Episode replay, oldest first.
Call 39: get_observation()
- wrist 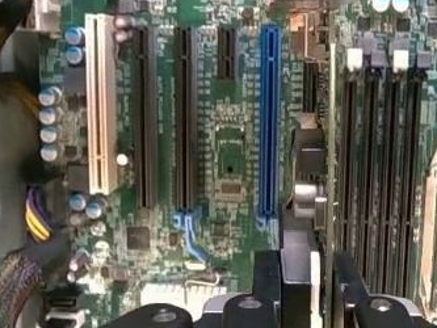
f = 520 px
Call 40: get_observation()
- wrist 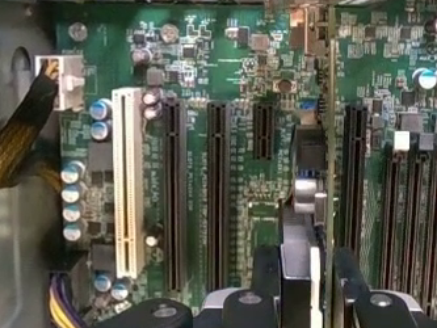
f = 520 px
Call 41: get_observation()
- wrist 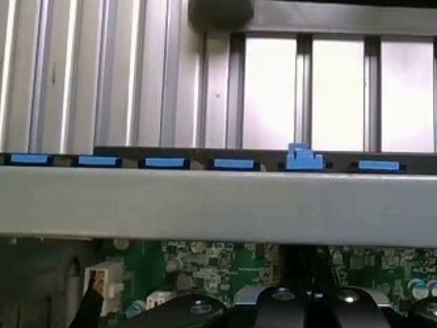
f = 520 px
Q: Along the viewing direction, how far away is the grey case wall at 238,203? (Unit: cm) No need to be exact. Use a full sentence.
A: The z-distance from the camera to the grey case wall at 238,203 is 12 cm.
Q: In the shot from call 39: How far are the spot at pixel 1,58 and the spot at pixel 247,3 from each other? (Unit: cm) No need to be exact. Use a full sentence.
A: The real-world distance between the spot at pixel 1,58 and the spot at pixel 247,3 is approximately 12 cm.
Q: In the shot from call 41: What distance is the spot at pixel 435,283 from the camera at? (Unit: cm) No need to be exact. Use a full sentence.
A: The camera is separated from the spot at pixel 435,283 by 26 cm.
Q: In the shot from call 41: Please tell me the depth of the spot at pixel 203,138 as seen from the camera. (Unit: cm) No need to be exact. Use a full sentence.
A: From where the picture was taken, the spot at pixel 203,138 is about 30 cm away.
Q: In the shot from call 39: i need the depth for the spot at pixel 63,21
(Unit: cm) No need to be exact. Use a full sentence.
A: The distance between the lens and the spot at pixel 63,21 is 26 cm.
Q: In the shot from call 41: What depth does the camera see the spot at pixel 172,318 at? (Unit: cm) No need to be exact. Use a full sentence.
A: The distance from the camera to the spot at pixel 172,318 is 11 cm.
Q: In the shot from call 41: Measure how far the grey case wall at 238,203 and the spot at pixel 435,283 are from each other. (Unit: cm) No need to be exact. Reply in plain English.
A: Straight-line distance, the grey case wall at 238,203 to the spot at pixel 435,283: 18 cm.
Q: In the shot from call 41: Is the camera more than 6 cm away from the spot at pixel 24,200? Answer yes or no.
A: Yes
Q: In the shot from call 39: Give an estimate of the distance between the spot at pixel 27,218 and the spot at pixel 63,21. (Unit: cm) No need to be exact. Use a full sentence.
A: From the spot at pixel 27,218 to the spot at pixel 63,21 it is 10 cm.
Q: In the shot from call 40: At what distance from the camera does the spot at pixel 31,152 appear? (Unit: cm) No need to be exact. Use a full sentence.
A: Looking through the camera, the spot at pixel 31,152 is about 23 cm away.
